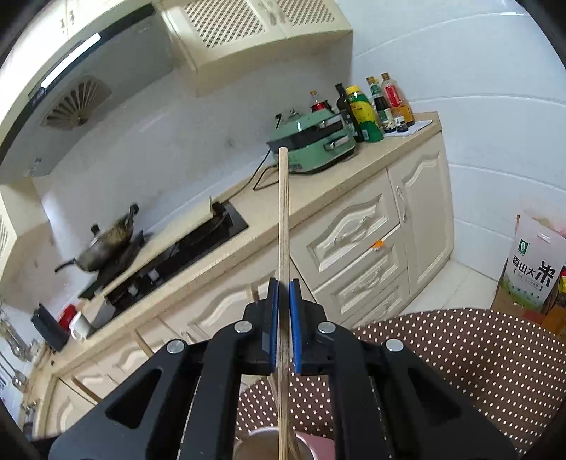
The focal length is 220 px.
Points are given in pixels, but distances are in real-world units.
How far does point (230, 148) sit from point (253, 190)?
25.7 cm

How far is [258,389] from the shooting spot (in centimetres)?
26.8

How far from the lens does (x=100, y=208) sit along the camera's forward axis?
812mm

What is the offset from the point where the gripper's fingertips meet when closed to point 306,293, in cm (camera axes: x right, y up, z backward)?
(7.0, -15.2, -51.1)

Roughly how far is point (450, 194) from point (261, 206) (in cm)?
88.2

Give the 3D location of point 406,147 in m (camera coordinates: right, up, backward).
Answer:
(0.425, 0.287, -0.620)

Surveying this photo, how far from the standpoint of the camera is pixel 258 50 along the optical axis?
2.078 feet

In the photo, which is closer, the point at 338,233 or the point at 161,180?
the point at 338,233

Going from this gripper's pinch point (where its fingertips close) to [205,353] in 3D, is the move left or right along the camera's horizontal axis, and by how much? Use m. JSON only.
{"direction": "left", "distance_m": 0.027}

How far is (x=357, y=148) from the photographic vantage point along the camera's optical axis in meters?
0.778

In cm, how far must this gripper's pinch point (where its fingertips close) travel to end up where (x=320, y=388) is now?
21.0

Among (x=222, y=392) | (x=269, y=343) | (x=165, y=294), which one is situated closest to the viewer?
(x=222, y=392)

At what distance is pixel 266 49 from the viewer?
2.157 ft

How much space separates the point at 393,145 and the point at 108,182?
4.092ft

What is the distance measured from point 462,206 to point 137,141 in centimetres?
157.0

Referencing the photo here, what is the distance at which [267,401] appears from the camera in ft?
0.801

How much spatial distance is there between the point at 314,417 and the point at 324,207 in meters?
0.483

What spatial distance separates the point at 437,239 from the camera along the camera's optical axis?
0.849 m

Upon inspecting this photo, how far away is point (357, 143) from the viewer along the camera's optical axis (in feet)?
2.755

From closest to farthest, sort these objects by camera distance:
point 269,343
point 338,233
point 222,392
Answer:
point 222,392 < point 269,343 < point 338,233

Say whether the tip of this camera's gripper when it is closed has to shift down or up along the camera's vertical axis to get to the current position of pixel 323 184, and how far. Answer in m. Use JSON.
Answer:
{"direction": "up", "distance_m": 0.168}

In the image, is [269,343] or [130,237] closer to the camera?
[269,343]

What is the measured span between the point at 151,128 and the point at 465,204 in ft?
4.957

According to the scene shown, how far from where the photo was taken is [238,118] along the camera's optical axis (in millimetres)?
938

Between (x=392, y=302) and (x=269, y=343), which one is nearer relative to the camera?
(x=269, y=343)

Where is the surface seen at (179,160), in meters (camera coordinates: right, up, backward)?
(-0.485, 0.328, -0.906)

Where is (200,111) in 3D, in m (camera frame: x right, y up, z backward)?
(-0.388, 0.565, -0.868)
